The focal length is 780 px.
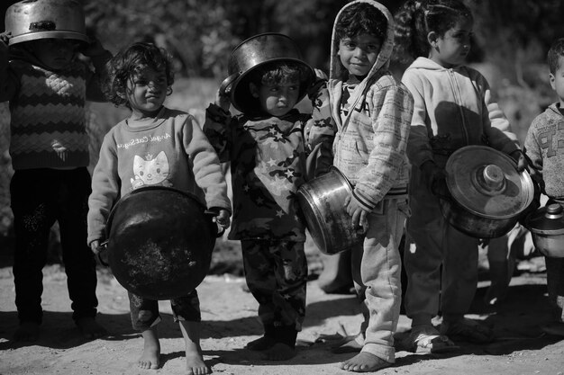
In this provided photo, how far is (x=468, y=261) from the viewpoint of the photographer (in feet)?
15.1

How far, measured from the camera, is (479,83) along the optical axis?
14.9ft

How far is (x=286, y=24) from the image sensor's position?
13766 mm

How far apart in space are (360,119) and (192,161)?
2.96 feet

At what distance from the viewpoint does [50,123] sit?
4551mm

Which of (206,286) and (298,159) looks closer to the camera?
(298,159)

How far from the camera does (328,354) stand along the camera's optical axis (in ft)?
14.1

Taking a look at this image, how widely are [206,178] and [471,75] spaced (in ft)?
5.68

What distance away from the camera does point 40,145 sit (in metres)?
4.51

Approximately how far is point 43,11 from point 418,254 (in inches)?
101

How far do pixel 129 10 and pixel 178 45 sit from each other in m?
1.10

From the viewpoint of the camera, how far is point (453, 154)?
421 centimetres

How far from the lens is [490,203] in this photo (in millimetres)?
4074

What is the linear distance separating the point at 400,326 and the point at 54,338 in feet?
6.95

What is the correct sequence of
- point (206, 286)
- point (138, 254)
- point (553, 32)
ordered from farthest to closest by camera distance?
point (553, 32), point (206, 286), point (138, 254)

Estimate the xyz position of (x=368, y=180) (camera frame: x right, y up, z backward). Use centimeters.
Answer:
(43, 4, -381)

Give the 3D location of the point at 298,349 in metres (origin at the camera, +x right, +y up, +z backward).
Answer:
(0.10, -0.94, -4.49)

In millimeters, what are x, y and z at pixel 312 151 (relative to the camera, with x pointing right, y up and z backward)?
(168, 200, -4305)

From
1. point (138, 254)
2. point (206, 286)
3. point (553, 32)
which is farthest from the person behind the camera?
point (553, 32)

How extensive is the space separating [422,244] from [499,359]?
766 mm

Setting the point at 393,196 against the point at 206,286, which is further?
the point at 206,286

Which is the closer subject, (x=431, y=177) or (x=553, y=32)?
(x=431, y=177)

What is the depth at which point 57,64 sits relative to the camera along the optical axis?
15.0 feet
